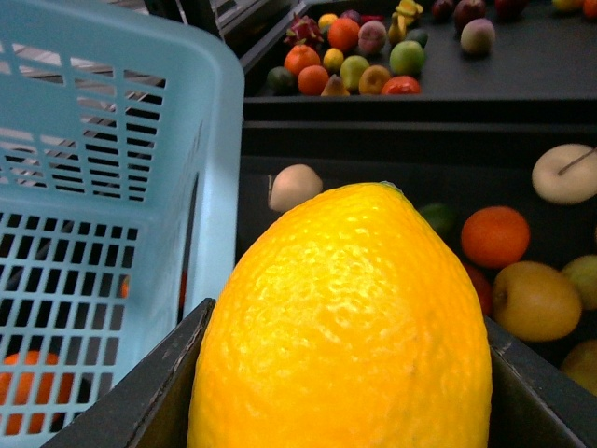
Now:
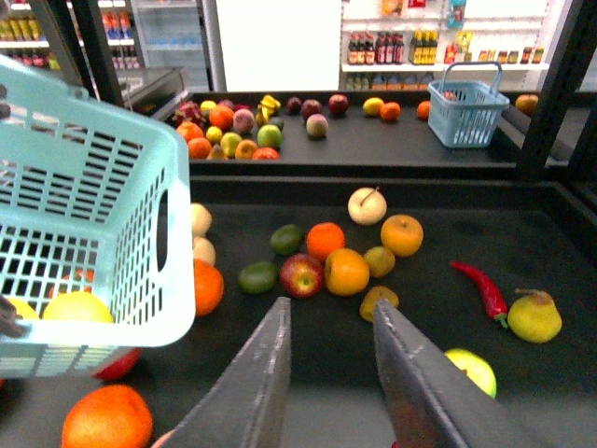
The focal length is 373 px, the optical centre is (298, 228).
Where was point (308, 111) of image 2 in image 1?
[464, 15]
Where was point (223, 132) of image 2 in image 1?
[344, 55]
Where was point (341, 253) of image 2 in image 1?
[528, 272]
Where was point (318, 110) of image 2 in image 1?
[480, 12]
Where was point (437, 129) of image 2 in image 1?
out of view
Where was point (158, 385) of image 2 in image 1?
hidden
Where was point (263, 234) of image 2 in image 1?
hidden
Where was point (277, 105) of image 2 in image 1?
[418, 11]
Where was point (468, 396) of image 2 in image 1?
on the gripper
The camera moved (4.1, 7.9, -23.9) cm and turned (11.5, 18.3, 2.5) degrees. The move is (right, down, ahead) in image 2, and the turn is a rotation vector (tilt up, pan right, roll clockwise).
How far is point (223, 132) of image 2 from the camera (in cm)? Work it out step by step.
Same point in image 1: (344, 55)
Lens distortion: small
With the camera's turn undone = (344, 55) rotated by (-11.5, -18.3, -2.5) degrees = (219, 139)
Shift in y = 139 - 132 = 7 px, too small to triangulate
Depth by eye ≈ 140.8 cm
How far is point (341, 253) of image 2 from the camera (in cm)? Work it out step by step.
Same point in image 1: (528, 272)
Lens distortion: small
With the camera's turn undone = (528, 272) rotated by (-11.5, -18.3, -2.5) degrees = (395, 333)
Shift in y = 333 - 253 = 80 px
Pixels from centre = 333 - 228 = 105 px
Depth = (focal length · move down - pixels from centre · move ahead) / shift = (373 · 7.9 - 105 · (-23.9)) / 80 = (2946.7 - (-2509.5)) / 80 = 5456.2 / 80 = 68.2 cm
